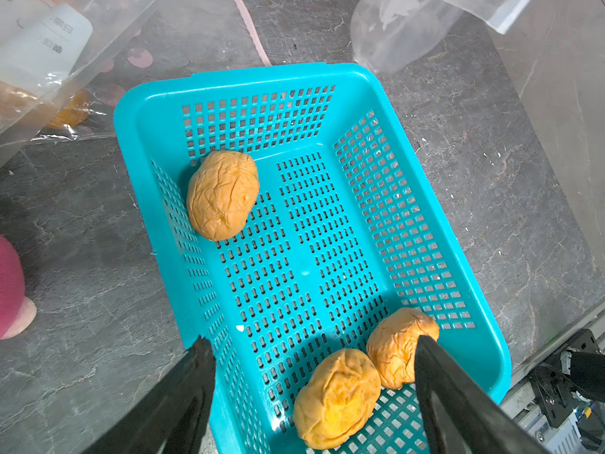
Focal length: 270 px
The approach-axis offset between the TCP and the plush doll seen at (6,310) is 8 centimeters.
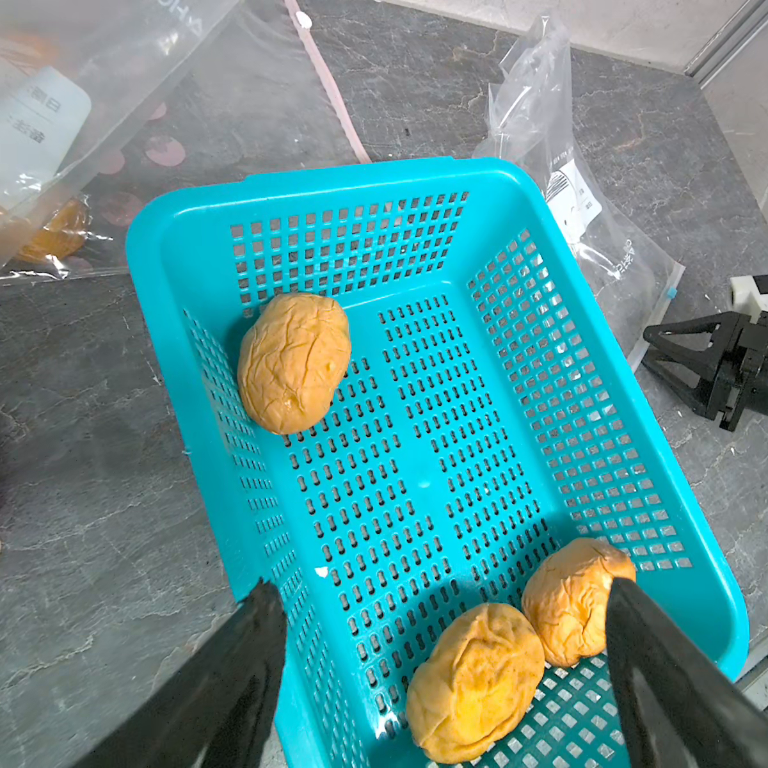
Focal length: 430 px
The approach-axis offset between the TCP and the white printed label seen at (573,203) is 38 centimeters.
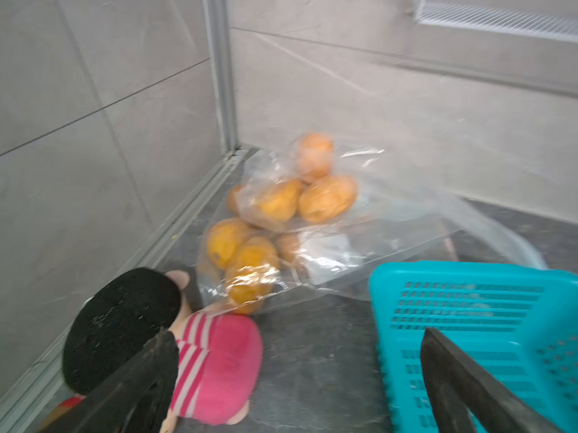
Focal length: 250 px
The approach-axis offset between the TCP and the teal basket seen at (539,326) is 14 centimeters.
